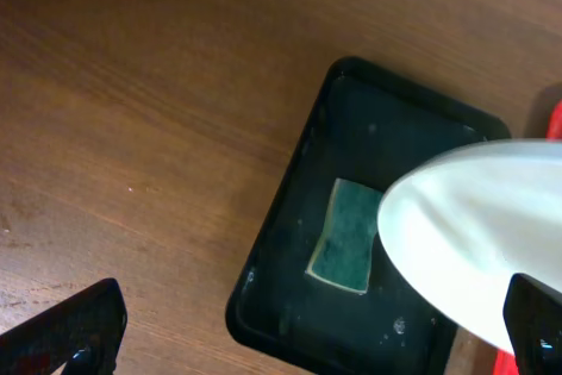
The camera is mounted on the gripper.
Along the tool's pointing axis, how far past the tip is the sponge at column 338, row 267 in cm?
20.9 cm

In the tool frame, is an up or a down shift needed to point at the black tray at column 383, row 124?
down

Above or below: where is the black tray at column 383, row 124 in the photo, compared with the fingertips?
above

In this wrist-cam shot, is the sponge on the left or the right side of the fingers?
right

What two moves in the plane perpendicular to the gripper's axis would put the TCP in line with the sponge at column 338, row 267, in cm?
2.0 cm to the right, 17.4 cm down

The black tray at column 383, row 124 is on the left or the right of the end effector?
right

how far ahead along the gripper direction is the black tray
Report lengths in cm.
30.1 cm

